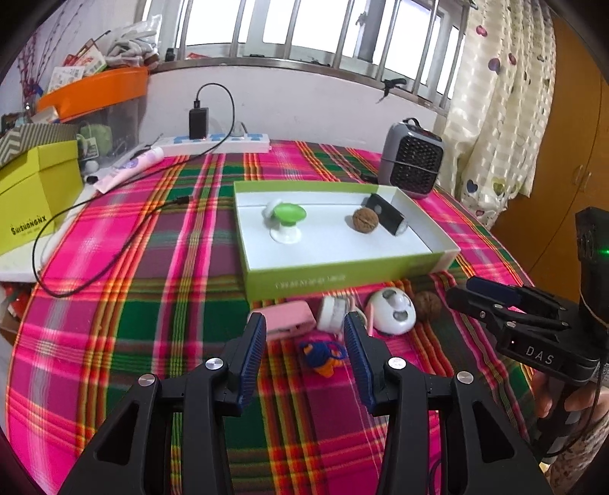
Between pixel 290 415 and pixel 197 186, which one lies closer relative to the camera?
pixel 290 415

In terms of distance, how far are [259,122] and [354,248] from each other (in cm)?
48.6

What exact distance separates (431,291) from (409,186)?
0.729ft

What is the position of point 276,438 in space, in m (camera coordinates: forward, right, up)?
(0.110, -0.017, -0.107)

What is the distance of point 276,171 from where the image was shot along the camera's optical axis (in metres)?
0.370

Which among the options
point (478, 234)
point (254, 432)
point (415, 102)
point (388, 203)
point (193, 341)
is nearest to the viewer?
point (254, 432)

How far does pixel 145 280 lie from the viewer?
0.572 ft

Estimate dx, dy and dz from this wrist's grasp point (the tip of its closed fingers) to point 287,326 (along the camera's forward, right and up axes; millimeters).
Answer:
(19, -11, -10)

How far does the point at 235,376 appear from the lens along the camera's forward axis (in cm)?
7.0

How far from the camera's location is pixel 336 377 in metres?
0.146

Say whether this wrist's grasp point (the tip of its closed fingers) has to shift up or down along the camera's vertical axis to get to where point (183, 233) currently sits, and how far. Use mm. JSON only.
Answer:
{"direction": "up", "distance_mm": 61}

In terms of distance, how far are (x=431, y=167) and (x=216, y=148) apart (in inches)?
16.01

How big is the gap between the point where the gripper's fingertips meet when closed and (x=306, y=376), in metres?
0.046

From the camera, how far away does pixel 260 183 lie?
261 millimetres

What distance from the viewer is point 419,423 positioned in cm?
4.7

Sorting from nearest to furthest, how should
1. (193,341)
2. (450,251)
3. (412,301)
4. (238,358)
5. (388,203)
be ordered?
1. (238,358)
2. (193,341)
3. (412,301)
4. (450,251)
5. (388,203)

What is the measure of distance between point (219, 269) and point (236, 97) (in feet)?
1.688

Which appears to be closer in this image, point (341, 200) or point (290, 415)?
point (290, 415)

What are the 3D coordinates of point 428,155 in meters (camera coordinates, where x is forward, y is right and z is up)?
(0.333, 0.211, 0.176)

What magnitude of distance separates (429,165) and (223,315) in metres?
0.389

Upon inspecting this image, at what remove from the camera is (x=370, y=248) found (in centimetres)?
25.7

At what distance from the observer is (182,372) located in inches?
5.04

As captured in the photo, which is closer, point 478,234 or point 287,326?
point 287,326

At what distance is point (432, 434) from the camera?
11.4 cm

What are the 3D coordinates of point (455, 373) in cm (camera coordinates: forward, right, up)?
(15.4, 13.0, -9.9)

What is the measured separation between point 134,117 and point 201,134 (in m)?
0.225

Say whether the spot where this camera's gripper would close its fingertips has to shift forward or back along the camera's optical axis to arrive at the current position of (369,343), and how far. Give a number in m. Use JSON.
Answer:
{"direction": "back", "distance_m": 0.041}
